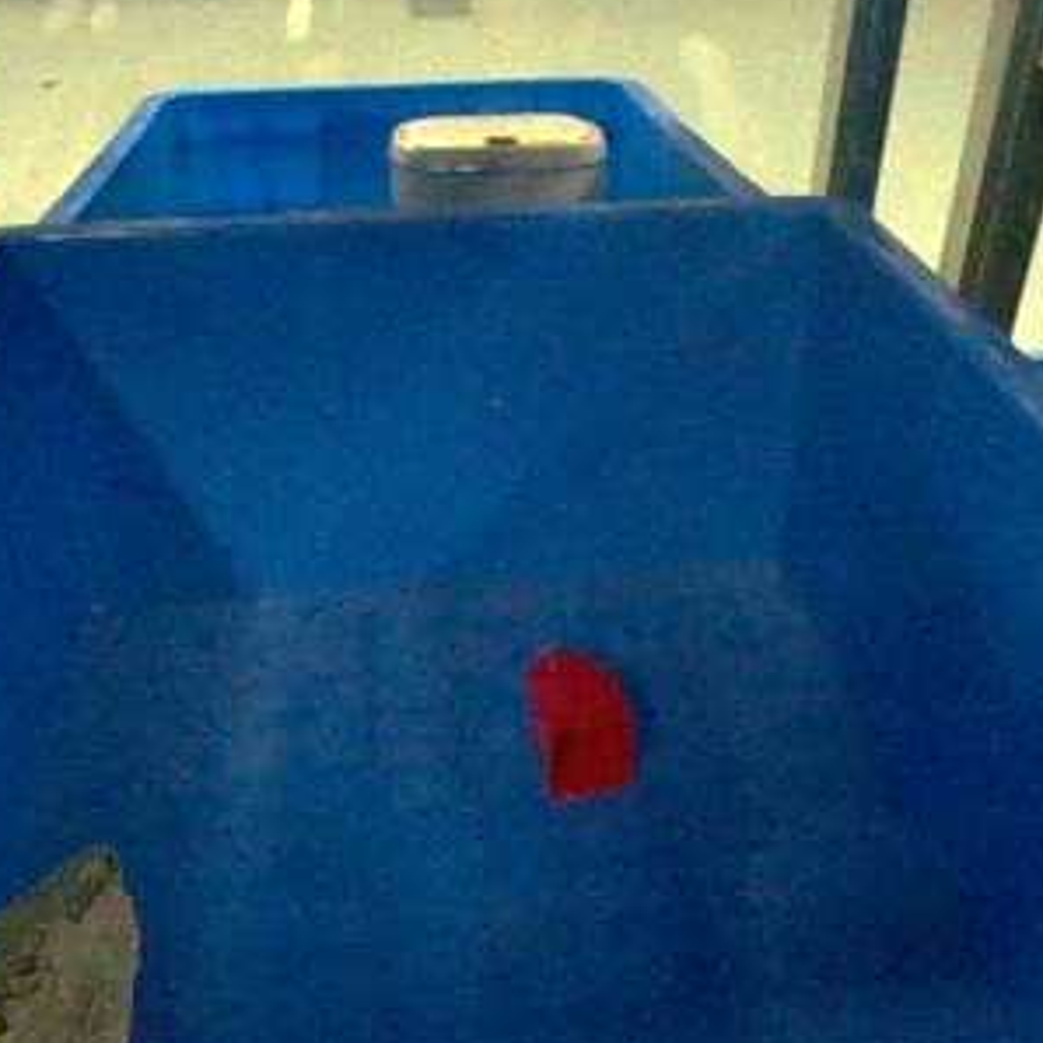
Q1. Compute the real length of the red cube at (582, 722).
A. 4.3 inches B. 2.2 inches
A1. B. 2.2 inches

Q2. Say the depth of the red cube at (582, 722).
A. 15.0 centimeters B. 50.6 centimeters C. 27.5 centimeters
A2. B. 50.6 centimeters

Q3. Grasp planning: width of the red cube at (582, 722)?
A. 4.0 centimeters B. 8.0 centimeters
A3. A. 4.0 centimeters

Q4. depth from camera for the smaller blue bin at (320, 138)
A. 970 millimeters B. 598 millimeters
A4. A. 970 millimeters

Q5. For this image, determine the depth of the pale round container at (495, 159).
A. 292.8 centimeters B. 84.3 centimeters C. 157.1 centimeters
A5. B. 84.3 centimeters

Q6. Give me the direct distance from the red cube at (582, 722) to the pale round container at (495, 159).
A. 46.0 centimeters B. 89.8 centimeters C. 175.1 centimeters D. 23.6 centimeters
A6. A. 46.0 centimeters

